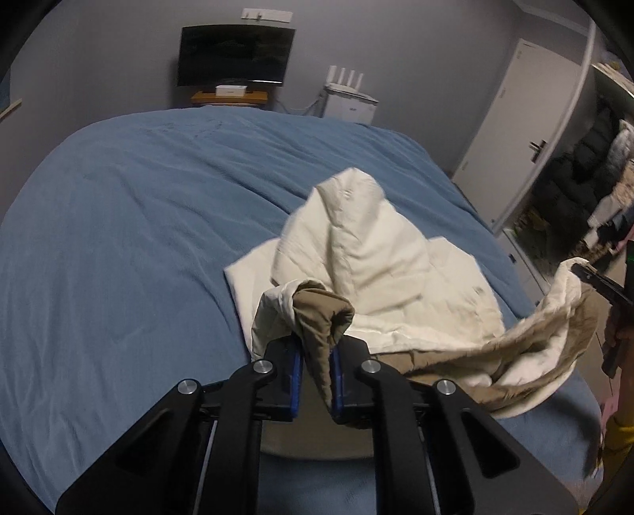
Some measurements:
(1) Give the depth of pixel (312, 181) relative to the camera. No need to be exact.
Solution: ~553 millimetres.
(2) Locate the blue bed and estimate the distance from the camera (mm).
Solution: (119, 246), 320 millimetres
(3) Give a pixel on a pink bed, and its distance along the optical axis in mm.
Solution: Not found.
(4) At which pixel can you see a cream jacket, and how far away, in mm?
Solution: (380, 262), 342 millimetres
